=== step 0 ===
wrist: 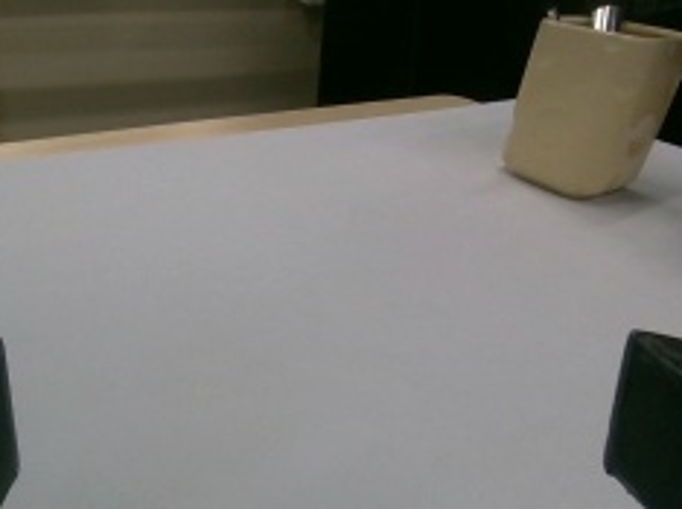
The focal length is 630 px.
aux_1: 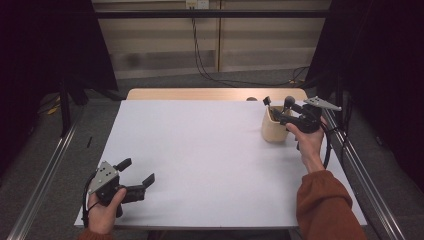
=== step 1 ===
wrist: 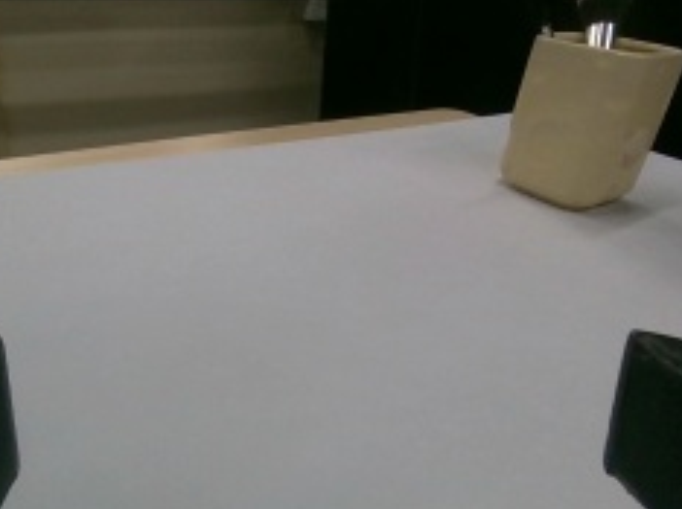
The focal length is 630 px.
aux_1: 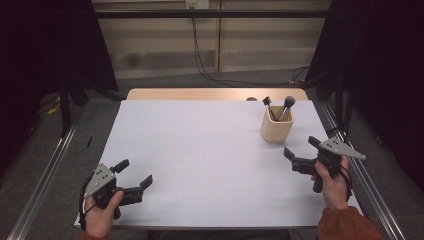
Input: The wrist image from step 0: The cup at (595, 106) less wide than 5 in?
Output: yes
